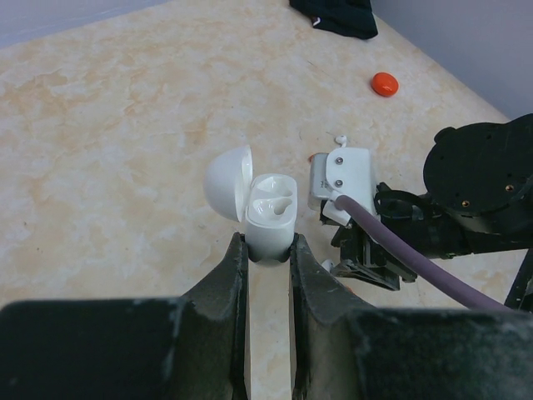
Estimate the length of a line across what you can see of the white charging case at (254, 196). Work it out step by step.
Physical size: about 4.5 cm
Edge pixels: (222, 153), (291, 244)
Apparent size = sqrt((291 - 222)^2 + (244 - 153)^2) = 114 px
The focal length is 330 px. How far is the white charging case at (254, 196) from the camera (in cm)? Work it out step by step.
Distance from the camera = focal length * physical size / apparent size = 330 * 4.5 / 114 = 13.0 cm
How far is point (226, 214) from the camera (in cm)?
12.6
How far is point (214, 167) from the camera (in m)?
0.127
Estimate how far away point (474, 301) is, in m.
0.158
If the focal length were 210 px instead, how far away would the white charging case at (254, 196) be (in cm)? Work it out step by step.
Distance from the camera = focal length * physical size / apparent size = 210 * 4.5 / 114 = 8.3 cm
